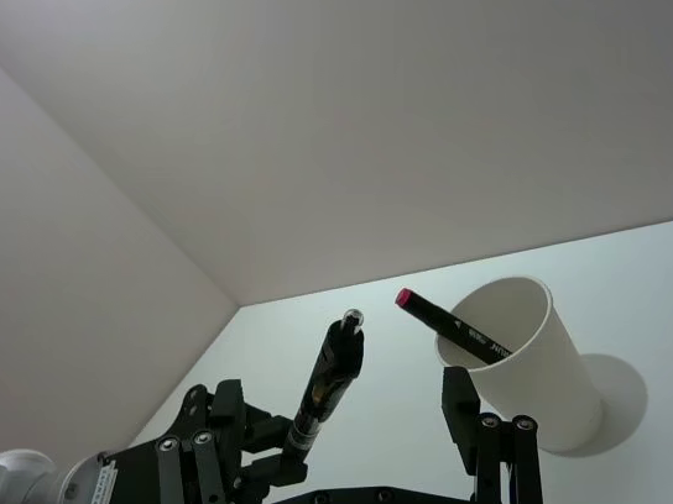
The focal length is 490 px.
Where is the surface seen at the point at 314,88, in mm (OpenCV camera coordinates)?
(-25, -192, 568)

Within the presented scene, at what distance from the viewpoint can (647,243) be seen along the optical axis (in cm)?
46.0

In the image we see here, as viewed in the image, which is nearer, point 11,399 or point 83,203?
point 11,399

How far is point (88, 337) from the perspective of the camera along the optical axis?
2.844 feet

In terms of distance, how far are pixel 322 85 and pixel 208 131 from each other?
9.56 inches

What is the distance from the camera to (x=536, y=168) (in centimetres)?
49.1

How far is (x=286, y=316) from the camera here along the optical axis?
85.2 cm

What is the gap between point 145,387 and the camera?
0.918 meters

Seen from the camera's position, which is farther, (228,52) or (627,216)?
(228,52)

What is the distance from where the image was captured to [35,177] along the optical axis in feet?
2.782

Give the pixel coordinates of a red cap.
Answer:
(405, 298)

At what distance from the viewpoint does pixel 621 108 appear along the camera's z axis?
40.9cm

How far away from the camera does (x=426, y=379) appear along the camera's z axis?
51.6 centimetres

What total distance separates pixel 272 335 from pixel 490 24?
23.08 inches

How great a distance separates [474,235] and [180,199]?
570mm

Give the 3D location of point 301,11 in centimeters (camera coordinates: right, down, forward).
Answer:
(-3.7, -25.3, 50.6)

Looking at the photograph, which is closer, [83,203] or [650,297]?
[650,297]

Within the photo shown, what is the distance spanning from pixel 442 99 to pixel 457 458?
0.341 meters

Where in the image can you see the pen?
[328,381]
